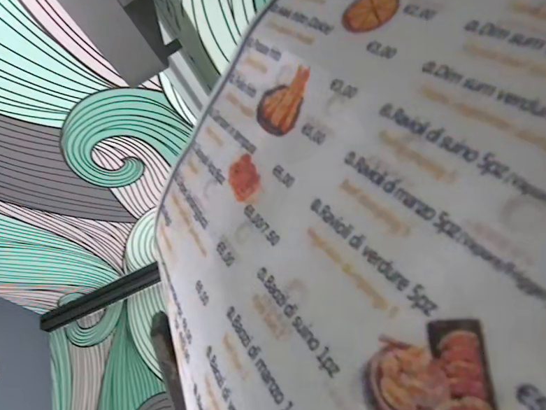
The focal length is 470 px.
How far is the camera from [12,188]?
0.688 m

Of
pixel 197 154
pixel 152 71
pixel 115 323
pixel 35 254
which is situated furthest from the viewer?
pixel 115 323

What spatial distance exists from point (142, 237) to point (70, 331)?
1.125ft

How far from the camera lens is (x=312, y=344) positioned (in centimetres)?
10.0

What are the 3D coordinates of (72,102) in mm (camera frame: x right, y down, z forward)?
(-263, -124, 599)

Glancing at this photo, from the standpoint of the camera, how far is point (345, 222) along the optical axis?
0.348 ft

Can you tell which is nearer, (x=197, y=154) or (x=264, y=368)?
(x=264, y=368)

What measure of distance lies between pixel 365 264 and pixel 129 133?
0.621 meters

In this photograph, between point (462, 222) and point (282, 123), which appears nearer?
point (462, 222)

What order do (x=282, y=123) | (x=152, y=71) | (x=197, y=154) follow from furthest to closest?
(x=152, y=71) > (x=197, y=154) > (x=282, y=123)

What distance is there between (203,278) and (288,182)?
0.123 ft

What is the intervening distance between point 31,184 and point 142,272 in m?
0.325

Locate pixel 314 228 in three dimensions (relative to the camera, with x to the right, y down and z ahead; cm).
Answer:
(0.9, 0.5, 11.2)

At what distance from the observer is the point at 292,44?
14.3cm

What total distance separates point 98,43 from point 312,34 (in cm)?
27.1

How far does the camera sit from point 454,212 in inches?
3.55

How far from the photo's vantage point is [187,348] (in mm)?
134

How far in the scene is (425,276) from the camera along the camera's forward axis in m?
0.089

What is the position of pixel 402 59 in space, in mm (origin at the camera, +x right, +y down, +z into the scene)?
(27, -29, 112)

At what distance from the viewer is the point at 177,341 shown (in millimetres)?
143

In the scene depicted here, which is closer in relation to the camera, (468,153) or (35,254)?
(468,153)

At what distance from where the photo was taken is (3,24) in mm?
497
